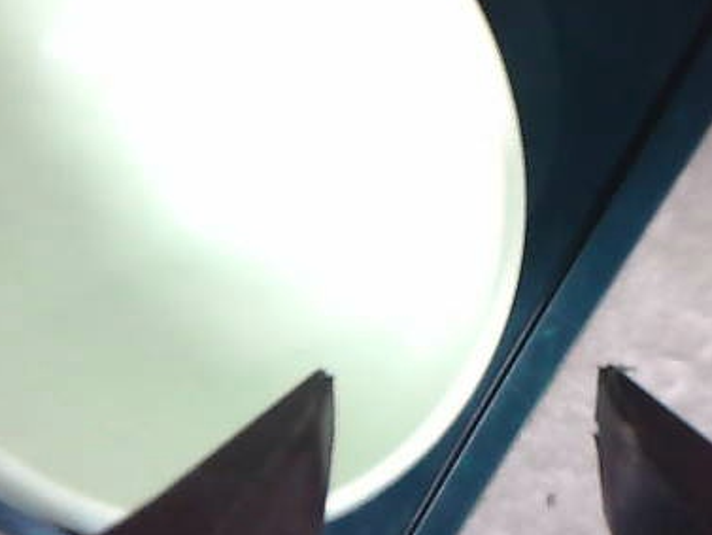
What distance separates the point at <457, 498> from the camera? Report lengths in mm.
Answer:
Around 217 millimetres.
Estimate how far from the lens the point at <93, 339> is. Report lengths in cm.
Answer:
Approximately 19.9 centimetres.
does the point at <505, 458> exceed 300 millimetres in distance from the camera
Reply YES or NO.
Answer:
NO
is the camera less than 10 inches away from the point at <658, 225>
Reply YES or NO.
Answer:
YES
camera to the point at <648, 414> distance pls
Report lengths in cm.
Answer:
About 10.7 centimetres from the camera.
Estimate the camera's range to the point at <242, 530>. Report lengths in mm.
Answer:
Its depth is about 90 millimetres.
